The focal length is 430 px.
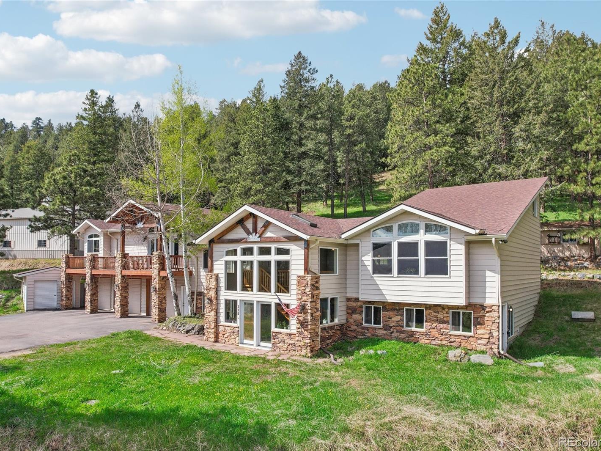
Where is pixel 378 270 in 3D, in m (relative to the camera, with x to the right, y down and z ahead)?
(2.94, 1.71, 16.20)

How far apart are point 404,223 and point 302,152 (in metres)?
23.0

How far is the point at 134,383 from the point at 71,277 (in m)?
19.9

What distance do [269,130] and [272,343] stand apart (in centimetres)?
2143

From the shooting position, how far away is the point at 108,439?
314 inches

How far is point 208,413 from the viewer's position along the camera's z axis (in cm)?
918

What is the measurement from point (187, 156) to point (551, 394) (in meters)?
18.6

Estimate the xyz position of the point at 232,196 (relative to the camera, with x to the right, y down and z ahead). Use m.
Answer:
(-5.45, -2.36, 34.05)

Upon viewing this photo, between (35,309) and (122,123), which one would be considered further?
(122,123)

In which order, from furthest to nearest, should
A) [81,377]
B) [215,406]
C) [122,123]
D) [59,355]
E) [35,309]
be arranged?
1. [122,123]
2. [35,309]
3. [59,355]
4. [81,377]
5. [215,406]

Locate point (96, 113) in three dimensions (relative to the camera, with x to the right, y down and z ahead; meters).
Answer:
(-19.56, -10.75, 40.19)

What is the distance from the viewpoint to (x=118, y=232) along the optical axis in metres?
27.0

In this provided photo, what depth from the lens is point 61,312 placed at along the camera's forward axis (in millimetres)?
26422

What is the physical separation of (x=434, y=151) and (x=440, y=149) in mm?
392

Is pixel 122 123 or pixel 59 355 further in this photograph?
pixel 122 123

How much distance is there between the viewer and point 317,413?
29.4 ft

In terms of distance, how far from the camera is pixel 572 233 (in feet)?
86.0

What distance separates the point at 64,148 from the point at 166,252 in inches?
1612

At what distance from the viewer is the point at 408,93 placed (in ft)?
93.4

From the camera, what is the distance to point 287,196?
1372 inches

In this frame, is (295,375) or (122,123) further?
(122,123)

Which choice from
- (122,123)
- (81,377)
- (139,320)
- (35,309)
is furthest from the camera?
(122,123)

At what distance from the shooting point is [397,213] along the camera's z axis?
15564mm
